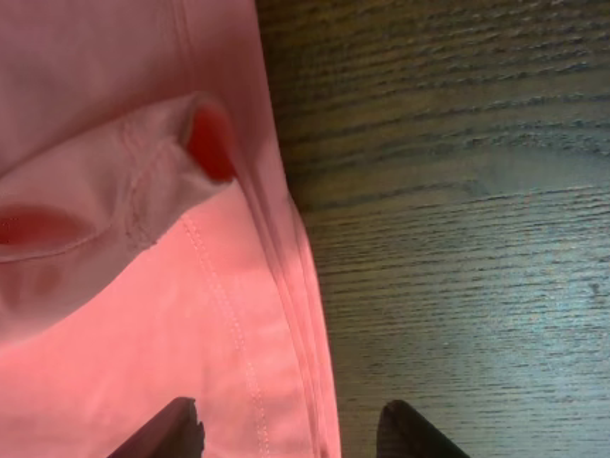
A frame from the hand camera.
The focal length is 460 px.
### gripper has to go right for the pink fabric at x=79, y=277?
No.

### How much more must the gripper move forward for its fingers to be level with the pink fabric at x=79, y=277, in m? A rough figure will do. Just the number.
0.05

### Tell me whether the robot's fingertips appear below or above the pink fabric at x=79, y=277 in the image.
Below.

